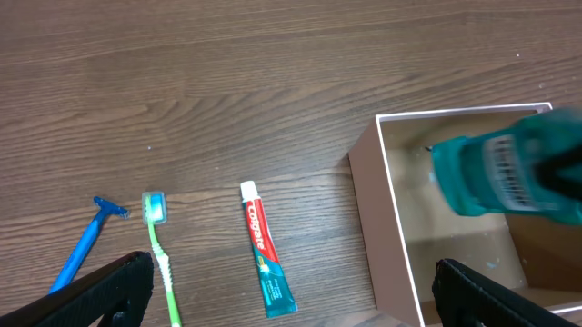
### Mirror the photo across its vertical centre line. From the toothpaste tube located at (277, 296), which way is the blue razor located at (107, 208) now, left or right?
A. left
B. right
B

### Fill the blank with right or left so the sentence is incorrect for the camera view: 'The gripper is not to the ___ of the blue razor located at (107, 208).'
A. left
B. right
B

### If someone pokes the right side of the toothpaste tube located at (277, 296) from the camera's perspective, does it slide farther or closer with respect to the green toothbrush located at (152, 198)?
A. closer
B. farther
A

### If someone said the camera shows the green toothbrush located at (152, 198) on the gripper's right, would you agree or disagree?
A. disagree
B. agree
A

